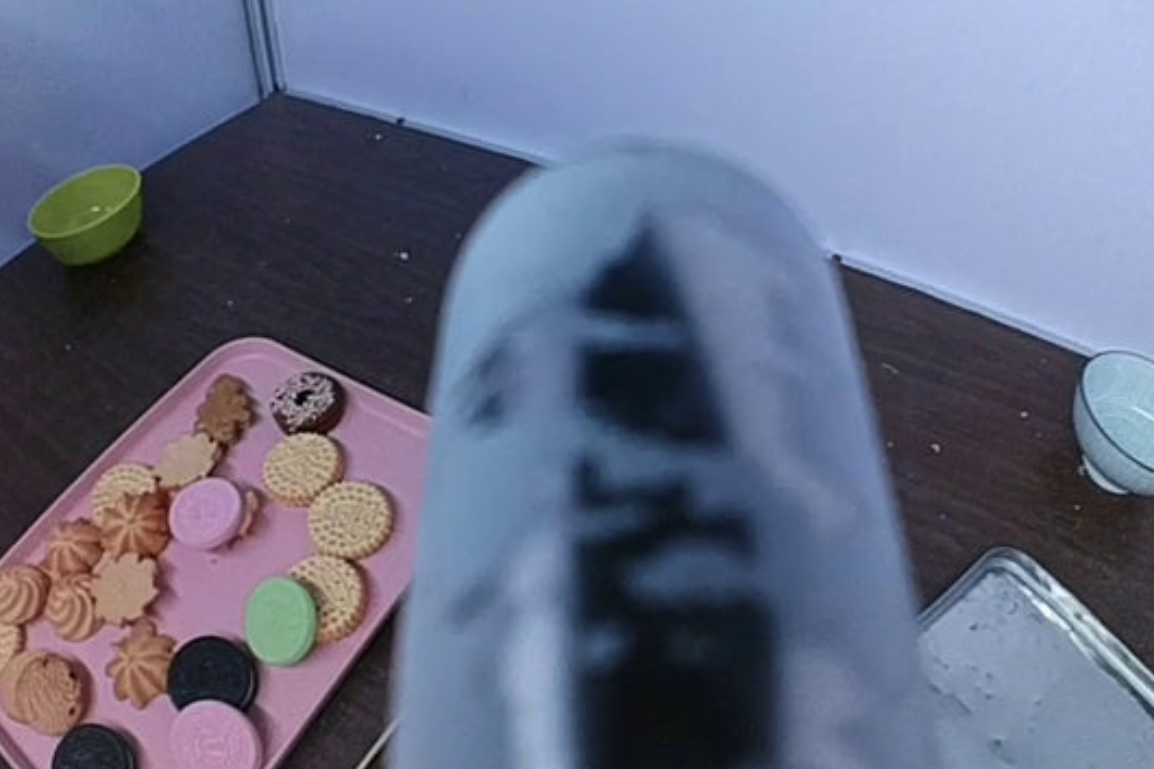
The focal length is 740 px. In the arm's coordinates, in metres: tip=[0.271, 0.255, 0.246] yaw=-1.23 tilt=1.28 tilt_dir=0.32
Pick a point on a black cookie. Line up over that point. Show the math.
Black cookie: at (212, 667)
Spot straight below the gripper: below the picture
Gap right in the picture ≈ -0.192 m
Gap up in the picture ≈ 0.082 m
Picture right, in the arm's axes = (cos(yaw), sin(yaw)) = (cos(-1.23), sin(-1.23)) = (0.334, -0.942)
Picture up, in the arm's axes = (-sin(yaw), cos(yaw)) = (0.942, 0.334)
Move = gap right * picture right + gap up * picture up = -0.192 * (0.334, -0.942) + 0.082 * (0.942, 0.334) = (0.013, 0.208) m
Goal = tip + move = (0.271, 0.255) + (0.013, 0.208) = (0.284, 0.463) m
Distance to move = sqrt(0.013^2 + 0.208^2) = 0.208 m
Already lined up (within 0.02 m)? 0.208 >= 0.02, so no
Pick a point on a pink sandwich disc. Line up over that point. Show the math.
Pink sandwich disc: at (207, 510)
Spot straight below the gripper: below the picture
Gap right in the picture ≈ -0.219 m
Gap up in the picture ≈ 0.166 m
Picture right, in the arm's axes = (cos(yaw), sin(yaw)) = (cos(-1.23), sin(-1.23)) = (0.334, -0.942)
Picture up, in the arm's axes = (-sin(yaw), cos(yaw)) = (0.942, 0.334)
Move = gap right * picture right + gap up * picture up = -0.219 * (0.334, -0.942) + 0.166 * (0.942, 0.334) = (0.083, 0.262) m
Goal = tip + move = (0.271, 0.255) + (0.083, 0.262) = (0.354, 0.517) m
Distance to move = sqrt(0.083^2 + 0.262^2) = 0.275 m
Already lined up (within 0.02 m)? 0.275 >= 0.02, so no
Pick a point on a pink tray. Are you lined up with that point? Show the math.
Pink tray: at (382, 434)
Spot straight below the gripper: below the picture
Gap right in the picture ≈ -0.140 m
Gap up in the picture ≈ 0.247 m
Picture right, in the arm's axes = (cos(yaw), sin(yaw)) = (cos(-1.23), sin(-1.23)) = (0.334, -0.942)
Picture up, in the arm's axes = (-sin(yaw), cos(yaw)) = (0.942, 0.334)
Move = gap right * picture right + gap up * picture up = -0.140 * (0.334, -0.942) + 0.247 * (0.942, 0.334) = (0.186, 0.214) m
Goal = tip + move = (0.271, 0.255) + (0.186, 0.214) = (0.457, 0.469) m
Distance to move = sqrt(0.186^2 + 0.214^2) = 0.284 m
Lined up (within 0.02 m)? 0.284 >= 0.02, so no
